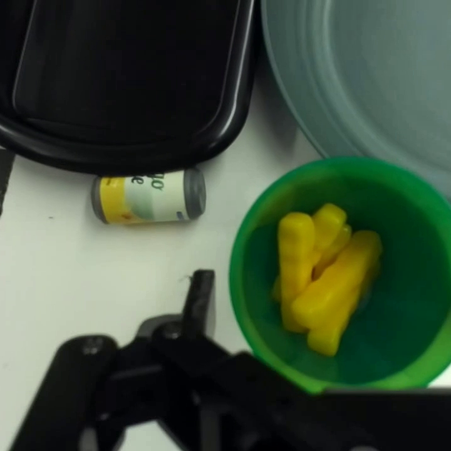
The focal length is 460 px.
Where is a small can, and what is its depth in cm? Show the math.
Position in the image: (148, 198)
Opposite edges: (92, 204), (206, 193)
Apparent span = √((206 - 92)² + (204 - 193)²) = 115 px
True span ≈ 5.6 cm
Distance = focal length × true span / apparent span = 460 × 5.6 / 115 = 22.4 cm
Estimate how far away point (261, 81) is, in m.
0.254
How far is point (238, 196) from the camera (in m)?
0.247
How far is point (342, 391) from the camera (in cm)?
9.8
